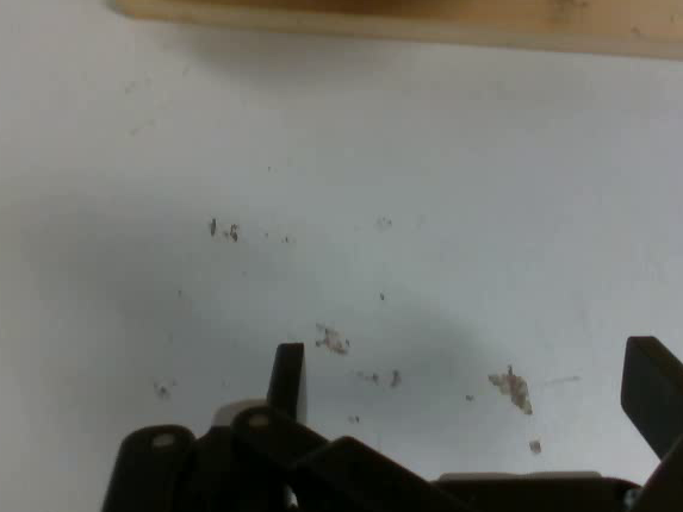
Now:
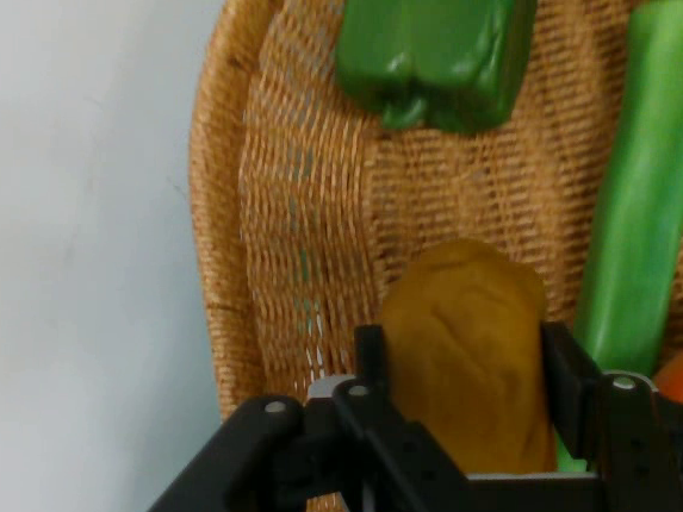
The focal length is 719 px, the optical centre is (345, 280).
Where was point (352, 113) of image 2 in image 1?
out of view
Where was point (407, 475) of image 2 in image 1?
on the gripper
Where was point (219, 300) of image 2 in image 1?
out of view
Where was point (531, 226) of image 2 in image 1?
out of view
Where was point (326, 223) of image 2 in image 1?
out of view
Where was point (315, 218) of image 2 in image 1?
out of view
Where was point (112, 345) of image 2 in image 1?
out of view
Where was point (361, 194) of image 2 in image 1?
out of view
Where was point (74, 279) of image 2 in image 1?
out of view
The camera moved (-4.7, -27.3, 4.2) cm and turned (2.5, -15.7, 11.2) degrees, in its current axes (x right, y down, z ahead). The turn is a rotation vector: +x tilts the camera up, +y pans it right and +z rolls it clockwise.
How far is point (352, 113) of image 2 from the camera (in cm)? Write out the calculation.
Same point in image 1: out of view, so can't triangulate
Depth by eye ≈ 31.3 cm
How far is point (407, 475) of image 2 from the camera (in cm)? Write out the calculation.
Same point in image 1: it moves with the camera, so can't triangulate
Depth by eye ≈ 10.8 cm
